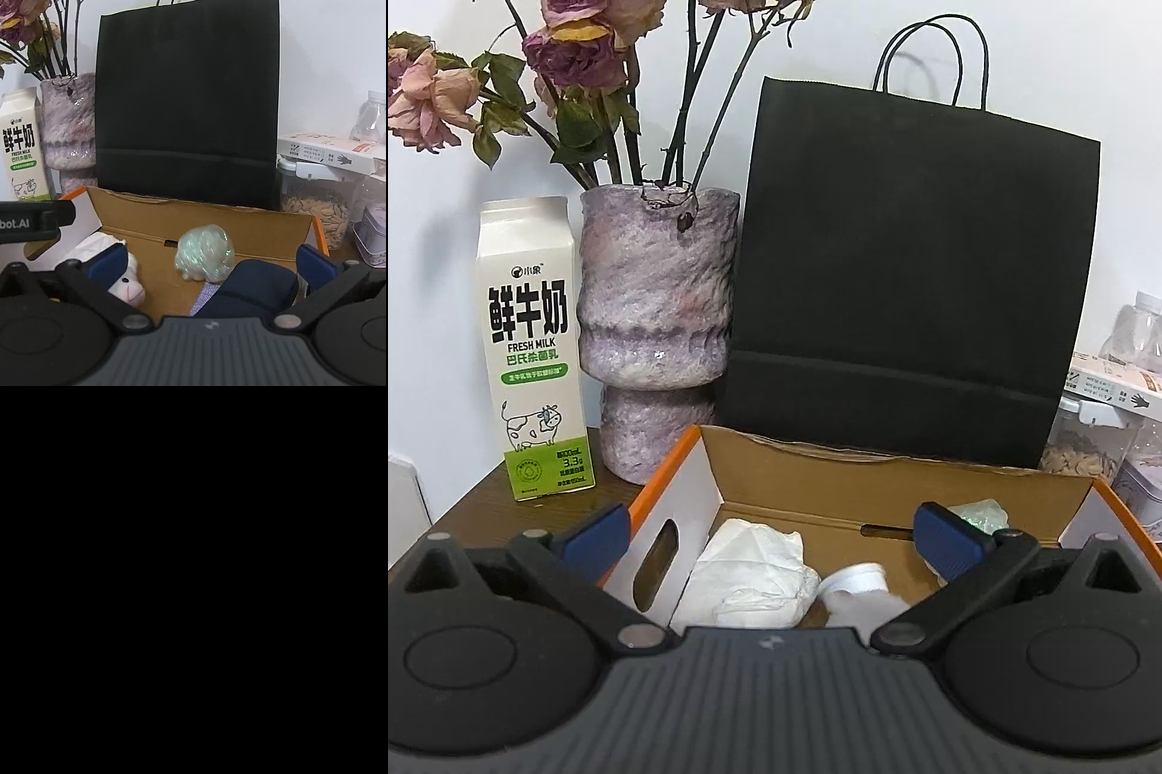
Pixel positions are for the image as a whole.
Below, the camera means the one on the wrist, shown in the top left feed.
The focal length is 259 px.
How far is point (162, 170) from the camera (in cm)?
33.2
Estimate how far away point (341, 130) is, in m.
0.37
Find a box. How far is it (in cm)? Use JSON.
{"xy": [212, 216], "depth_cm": 31.3}
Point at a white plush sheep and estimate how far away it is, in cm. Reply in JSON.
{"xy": [129, 287], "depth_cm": 21.0}
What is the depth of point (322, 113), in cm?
37.0
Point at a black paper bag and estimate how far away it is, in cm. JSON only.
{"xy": [188, 100], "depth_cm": 29.6}
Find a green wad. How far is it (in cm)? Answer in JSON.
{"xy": [205, 256], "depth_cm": 25.6}
